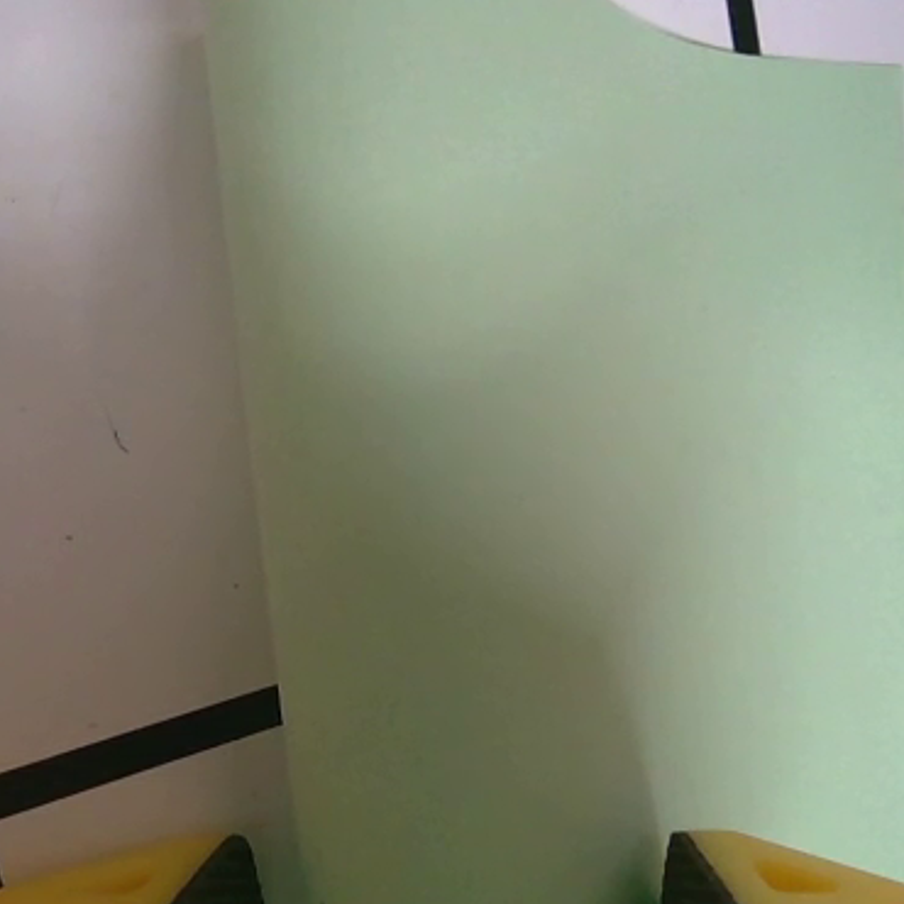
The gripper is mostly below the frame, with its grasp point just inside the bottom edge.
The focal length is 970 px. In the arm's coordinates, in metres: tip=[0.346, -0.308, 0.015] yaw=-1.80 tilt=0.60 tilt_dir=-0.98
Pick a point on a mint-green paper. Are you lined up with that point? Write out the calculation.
Mint-green paper: at (572, 284)
Where the gripper would land if lowered straight down: (454, 873)
Error right in the picture ~ 0.015 m
Error up in the picture ~ 0.058 m
Picture right, in the arm's axes = (cos(yaw), sin(yaw)) = (cos(-1.80), sin(-1.80)) = (-0.227, -0.974)
Picture up, in the arm's axes = (-sin(yaw), cos(yaw)) = (0.974, -0.227)
Move = error right * picture right + error up * picture up = 0.015 * (-0.227, -0.974) + 0.058 * (0.974, -0.227) = (0.053, -0.028) m
Goal = tip + move = (0.346, -0.308) + (0.053, -0.028) = (0.399, -0.336) m
Distance to move = sqrt(0.053**2 + (-0.028)**2) = 0.060 m
Lined up (within 0.02 m)? 0.060 >= 0.02, so no
